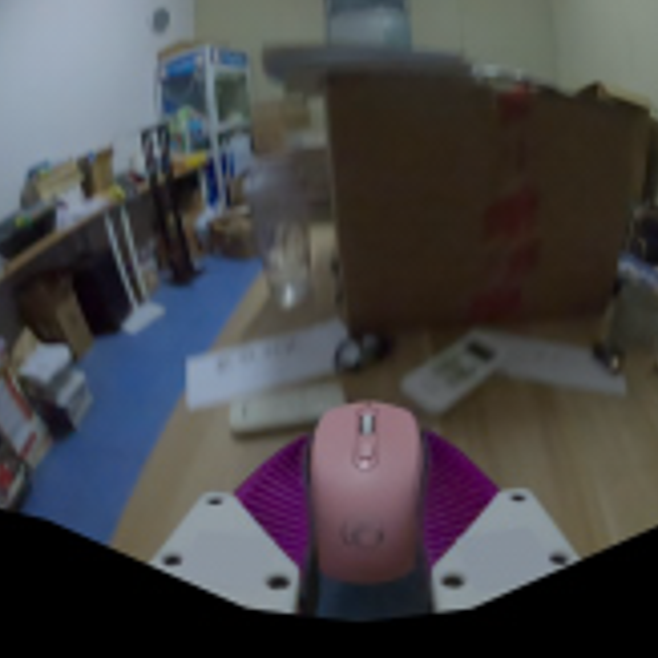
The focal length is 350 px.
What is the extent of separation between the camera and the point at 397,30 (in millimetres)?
2493

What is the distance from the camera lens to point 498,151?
0.31 meters

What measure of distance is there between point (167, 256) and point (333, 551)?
2.67 metres

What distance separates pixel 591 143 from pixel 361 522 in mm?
448

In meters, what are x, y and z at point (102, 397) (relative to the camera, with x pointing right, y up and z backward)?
(-1.086, -0.346, -1.406)

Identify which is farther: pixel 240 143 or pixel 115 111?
pixel 240 143

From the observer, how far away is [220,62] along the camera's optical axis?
98.31 inches

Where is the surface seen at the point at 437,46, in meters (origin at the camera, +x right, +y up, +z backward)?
(1.013, 2.766, -2.511)

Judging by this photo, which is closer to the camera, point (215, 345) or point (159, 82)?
point (215, 345)

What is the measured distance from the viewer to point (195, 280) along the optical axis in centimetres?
240.9

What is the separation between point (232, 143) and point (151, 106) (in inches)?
37.22

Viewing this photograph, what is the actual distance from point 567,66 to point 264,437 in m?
3.88

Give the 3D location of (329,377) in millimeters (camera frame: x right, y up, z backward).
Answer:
(-1, -55, -401)

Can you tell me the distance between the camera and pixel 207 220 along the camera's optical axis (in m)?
2.69

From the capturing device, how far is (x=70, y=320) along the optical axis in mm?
1617

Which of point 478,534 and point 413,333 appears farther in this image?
point 413,333

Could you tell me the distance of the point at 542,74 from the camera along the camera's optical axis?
236.6 centimetres

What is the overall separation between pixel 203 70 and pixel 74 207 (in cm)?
175.5

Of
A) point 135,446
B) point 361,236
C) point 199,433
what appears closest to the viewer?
point 199,433

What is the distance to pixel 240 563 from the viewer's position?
72 mm

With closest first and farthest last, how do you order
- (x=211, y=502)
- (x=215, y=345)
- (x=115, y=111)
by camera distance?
(x=211, y=502) → (x=215, y=345) → (x=115, y=111)

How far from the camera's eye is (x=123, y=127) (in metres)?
2.24

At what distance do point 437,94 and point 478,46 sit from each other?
3.56m
